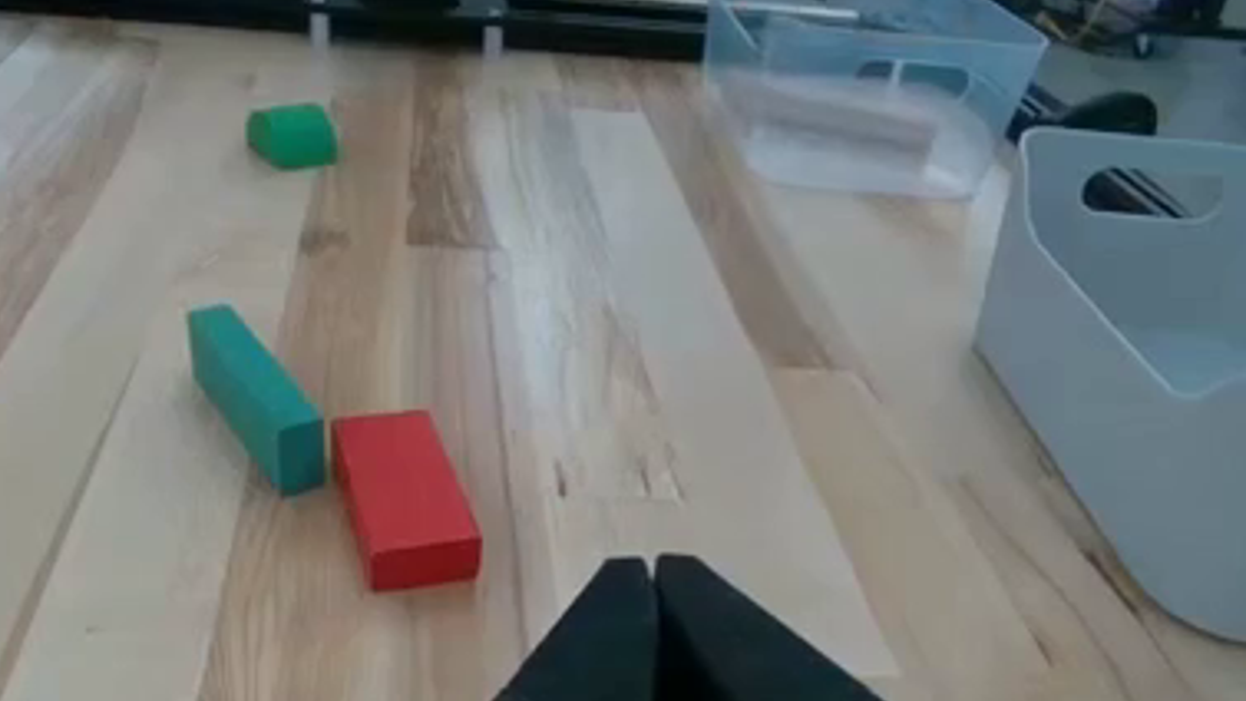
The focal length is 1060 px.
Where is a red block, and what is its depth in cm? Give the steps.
Position in the image: (414, 527)
Opposite edges: (351, 515), (458, 481)
Size in the image = sqrt((458 - 351)**2 + (515 - 481)**2) = 112 px
True size ~ 3.2 cm
Distance = focal length * true size / size in the image = 1060 * 3.2 / 112 = 30.3 cm
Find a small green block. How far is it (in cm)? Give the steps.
Position in the image: (289, 130)
Opposite edges: (249, 135), (335, 135)
Size in the image = 335 - 249 = 86 px
True size ~ 4.0 cm
Distance = focal length * true size / size in the image = 1060 * 4.0 / 86 = 49.3 cm
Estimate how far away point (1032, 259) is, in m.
0.374
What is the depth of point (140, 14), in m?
0.660
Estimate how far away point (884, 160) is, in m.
0.543
